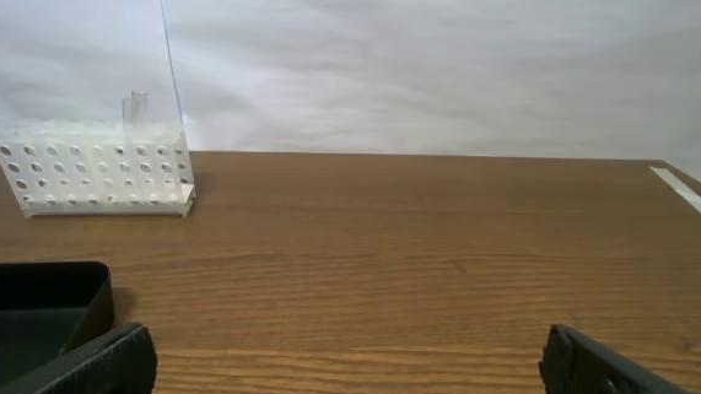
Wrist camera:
(1) Which way should I jog the tool to line it up with the tray at (30,301), left or right?
Solution: Left, judging by the image.
(2) Is the rack at (96,172) positioned to the left or right of the gripper in this frame?
Solution: Left, no doubt.
(3) Tool tip moves 10 inches along its heading. Still short of the tray at (30,301) afterwards?
Solution: nope
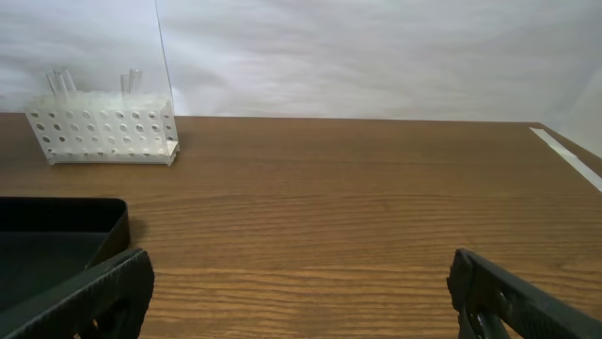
(4) Which way should I jog the tool to line it up with the rack at (103,132), left or right?
Solution: Left, judging by the image.
(5) Tool tip moves 20 inches along its heading. Still short of the rack at (103,132) afterwards?
Solution: nope
